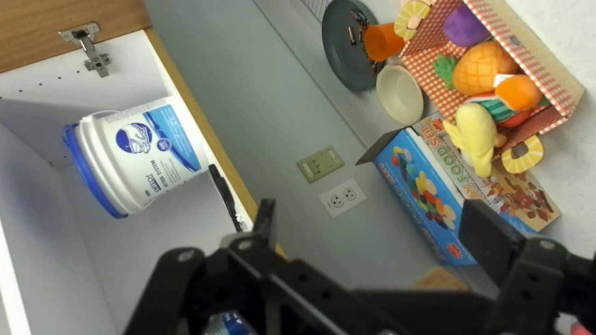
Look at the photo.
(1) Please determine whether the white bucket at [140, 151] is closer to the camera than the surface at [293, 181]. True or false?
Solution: True
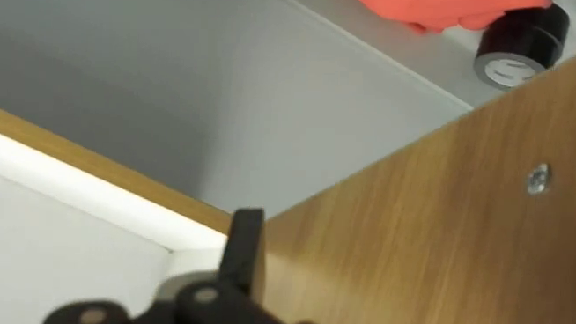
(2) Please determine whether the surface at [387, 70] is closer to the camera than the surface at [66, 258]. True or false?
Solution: False
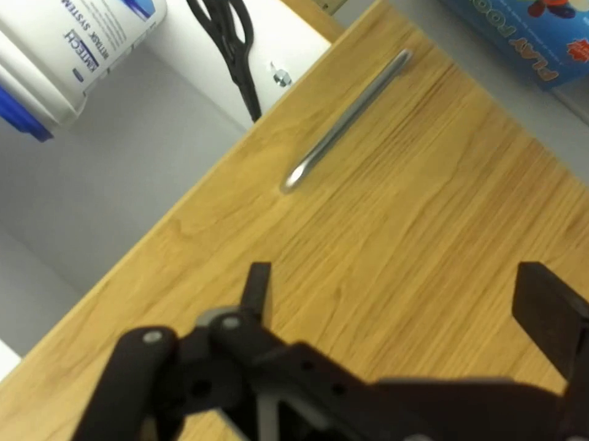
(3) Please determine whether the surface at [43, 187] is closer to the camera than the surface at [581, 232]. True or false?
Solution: False
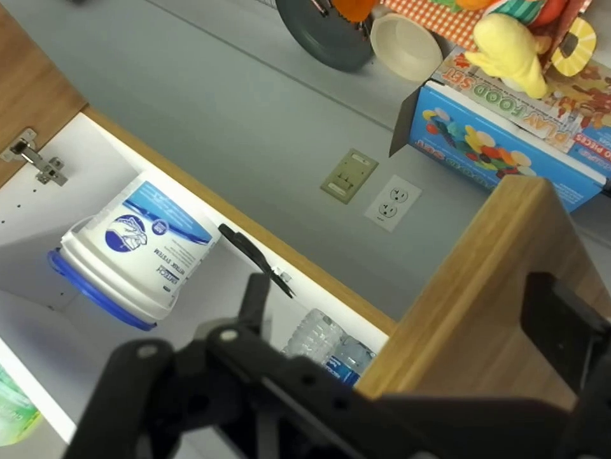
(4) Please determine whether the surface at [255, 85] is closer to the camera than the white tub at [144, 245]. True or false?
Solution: False
